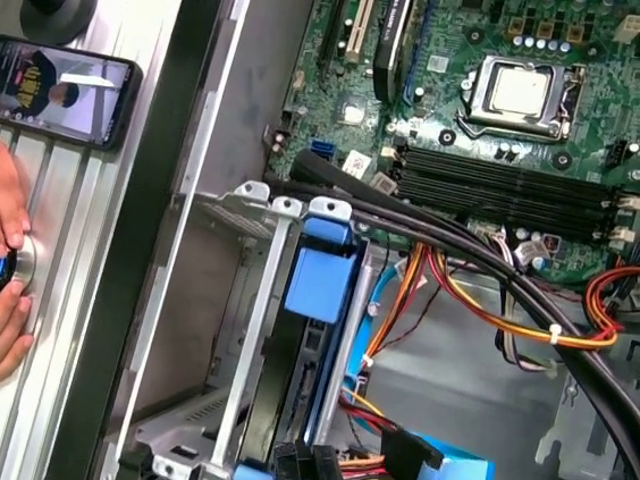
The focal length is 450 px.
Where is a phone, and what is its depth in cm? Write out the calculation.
Position in the image: (70, 95)
Opposite edges: (44, 133), (66, 48)
Apparent size = sqrt((66 - 44)^2 + (133 - 48)^2) = 88 px
Physical size: about 7.8 cm
Distance from the camera = focal length * physical size / apparent size = 450 * 7.8 / 88 = 39.9 cm
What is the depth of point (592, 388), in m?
0.206
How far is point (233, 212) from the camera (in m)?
0.237
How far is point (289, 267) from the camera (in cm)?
20.0
